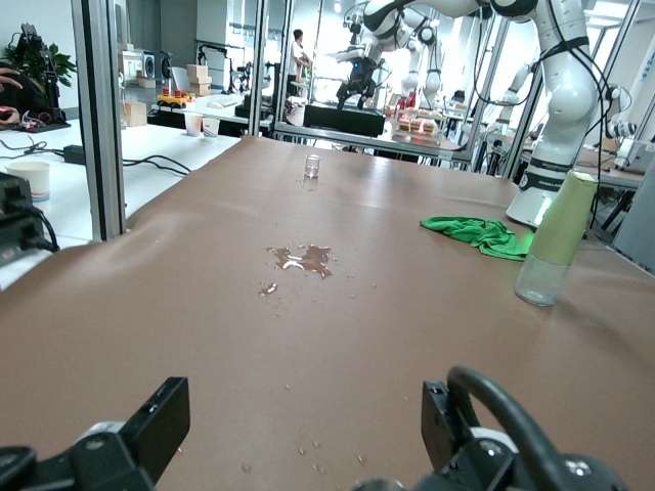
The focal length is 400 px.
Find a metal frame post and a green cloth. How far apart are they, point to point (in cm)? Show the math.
Metal frame post: pixel (94, 26), depth ≈ 52.8 cm
Green cloth: pixel (489, 235), depth ≈ 94.8 cm
Offset in the image plane ≈ 74.7 cm
Depth offset = 94.8 - 52.8 = 42.0 cm
Distance = sqrt(offset in the image plane^2 + depth offset^2) = sqrt(74.7^2 + 42.0^2) = 85.7 cm
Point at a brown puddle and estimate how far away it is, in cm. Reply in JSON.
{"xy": [314, 258], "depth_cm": 74.8}
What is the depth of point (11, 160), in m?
1.028
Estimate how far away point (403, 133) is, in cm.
257.4
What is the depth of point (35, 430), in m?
0.346
